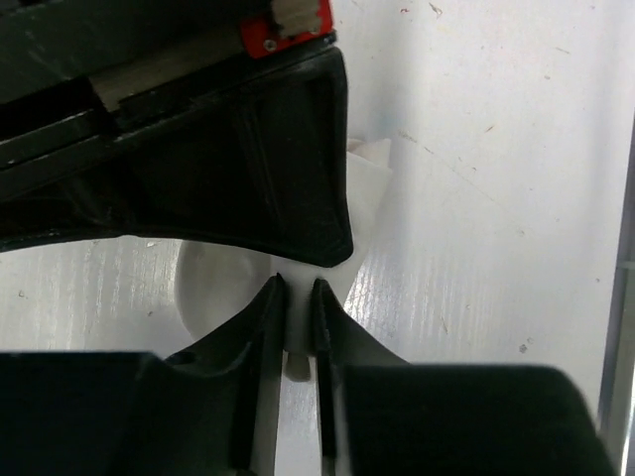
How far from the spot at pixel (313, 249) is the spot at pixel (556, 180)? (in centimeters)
13.0 cm
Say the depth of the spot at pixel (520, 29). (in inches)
7.0 in
